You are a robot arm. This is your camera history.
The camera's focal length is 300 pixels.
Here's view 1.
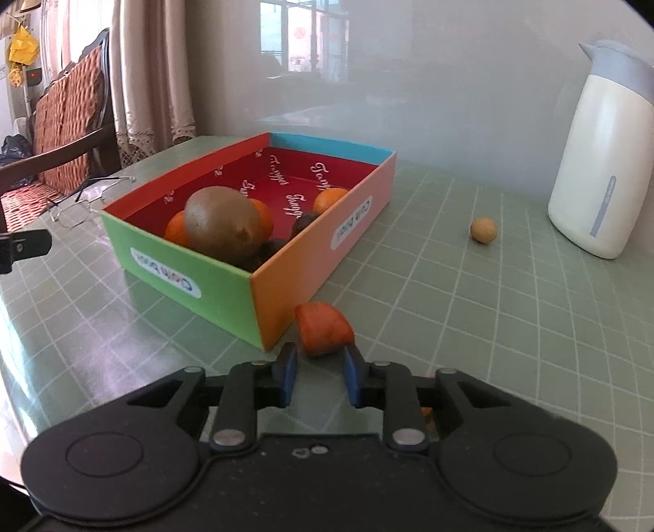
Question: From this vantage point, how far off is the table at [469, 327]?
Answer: Roughly 187 millimetres

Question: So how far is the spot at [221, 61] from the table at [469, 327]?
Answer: Roughly 684 millimetres

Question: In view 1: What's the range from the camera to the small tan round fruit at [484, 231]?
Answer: Roughly 255 millimetres

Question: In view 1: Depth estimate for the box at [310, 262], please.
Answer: Roughly 183 millimetres

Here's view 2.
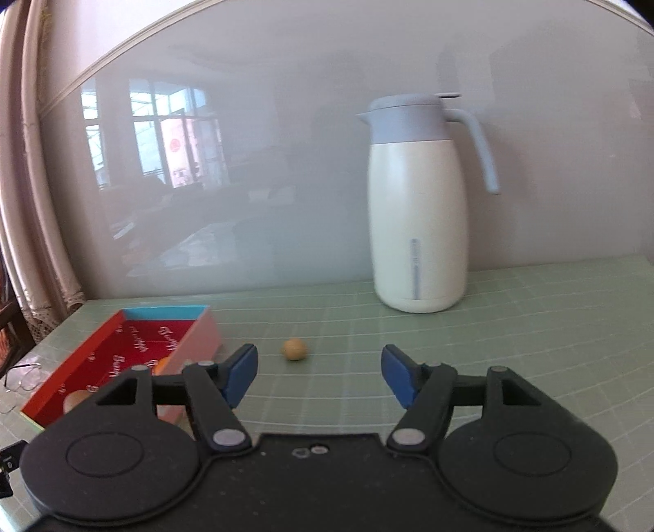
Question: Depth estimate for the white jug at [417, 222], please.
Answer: Roughly 323 millimetres

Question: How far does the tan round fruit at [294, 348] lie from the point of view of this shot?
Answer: Roughly 324 millimetres

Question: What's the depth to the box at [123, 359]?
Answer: Roughly 360 millimetres

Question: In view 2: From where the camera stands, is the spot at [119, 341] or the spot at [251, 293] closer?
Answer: The spot at [119, 341]

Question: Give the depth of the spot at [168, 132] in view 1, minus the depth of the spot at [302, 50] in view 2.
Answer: 239 millimetres

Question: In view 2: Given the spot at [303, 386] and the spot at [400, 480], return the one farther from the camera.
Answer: The spot at [303, 386]

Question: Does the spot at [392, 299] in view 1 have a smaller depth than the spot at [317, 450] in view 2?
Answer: No

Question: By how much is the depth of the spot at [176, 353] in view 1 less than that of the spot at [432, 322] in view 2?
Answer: 186 millimetres

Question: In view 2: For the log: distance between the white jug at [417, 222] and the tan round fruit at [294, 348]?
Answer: Roughly 194 millimetres

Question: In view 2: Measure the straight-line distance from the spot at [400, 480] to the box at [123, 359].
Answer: Roughly 440 millimetres

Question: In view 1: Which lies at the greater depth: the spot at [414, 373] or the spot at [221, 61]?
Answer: The spot at [221, 61]

